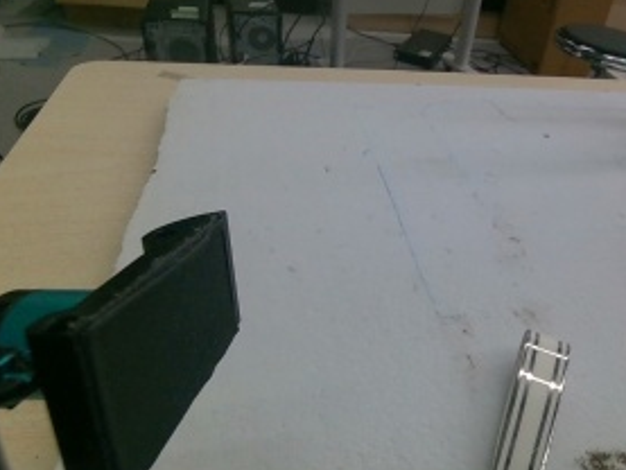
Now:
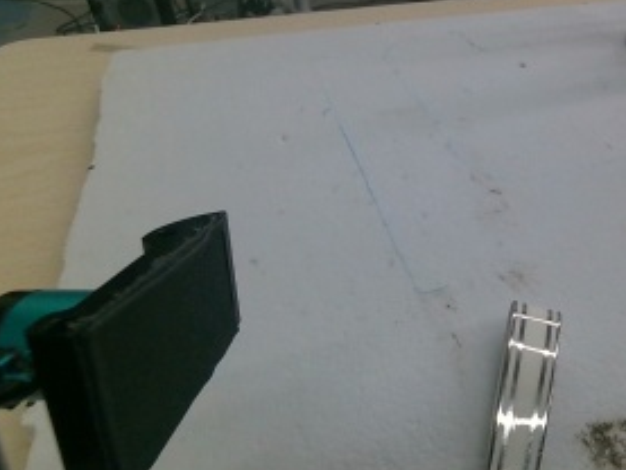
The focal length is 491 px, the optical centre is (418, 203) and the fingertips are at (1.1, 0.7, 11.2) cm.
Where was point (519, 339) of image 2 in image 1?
[529, 368]
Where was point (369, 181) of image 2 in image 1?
[401, 216]
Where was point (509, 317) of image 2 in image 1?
[521, 346]
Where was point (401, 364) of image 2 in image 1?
[418, 376]
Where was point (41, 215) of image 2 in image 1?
[103, 208]
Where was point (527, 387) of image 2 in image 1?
[534, 408]
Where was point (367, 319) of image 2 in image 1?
[390, 332]
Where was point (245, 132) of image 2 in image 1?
[292, 159]
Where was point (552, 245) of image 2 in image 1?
[564, 291]
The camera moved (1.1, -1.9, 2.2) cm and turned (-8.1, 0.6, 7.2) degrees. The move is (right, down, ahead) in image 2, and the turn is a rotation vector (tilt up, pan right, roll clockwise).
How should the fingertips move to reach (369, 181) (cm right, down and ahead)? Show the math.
Same point in image 1: (401, 216)
Lens distortion: small
Corrected for the turn = (401, 216) rotated by (8.1, -0.6, -7.2) degrees = (393, 149)
Shift in y = 149 - 181 = -32 px
Pixels from centre = 149 - 203 = -54 px
Depth = (focal length * move down - pixels from centre * move ahead) / shift = (491 * (-1.9) - (-54) * 2.2) / (-32) = (-932.9 - (-118.8)) / (-32) = -814.1 / (-32) = 25.4 cm
Right of the camera = (x - centre x) * depth / focal length = (369 - 418) * 25.4 / 491 = -2.5 cm
Down from the camera = (y - centre y) * depth / focal length = (181 - 203) * 25.4 / 491 = -1.1 cm
From the fingertips = (right, down, depth) - fingertips = (-2.5, -1.1, 25.4) - (1.1, 0.7, 11.2) = (-3.6, -1.8, 14.2) cm
Between the fingers? no
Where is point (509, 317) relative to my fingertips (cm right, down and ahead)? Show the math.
Same point in image 1: (521, 346)
Lens distortion: small
Corrected for the turn = (521, 346) rotated by (8.1, -0.6, -7.2) degrees = (525, 260)
Shift in y = 260 - 317 = -57 px
Pixels from centre = 260 - 203 = 57 px
Depth = (focal length * move down - pixels from centre * move ahead) / shift = (491 * (-1.9) - 57 * 2.2) / (-57) = (-932.9 - 125.4) / (-57) = -1058.3 / (-57) = 18.6 cm
Right of the camera = (x - centre x) * depth / focal length = (509 - 418) * 18.6 / 491 = 3.4 cm
Down from the camera = (y - centre y) * depth / focal length = (317 - 203) * 18.6 / 491 = 4.3 cm
From the fingertips = (right, down, depth) - fingertips = (3.4, 4.3, 18.6) - (1.1, 0.7, 11.2) = (2.3, 3.6, 7.4) cm
Between the fingers? no
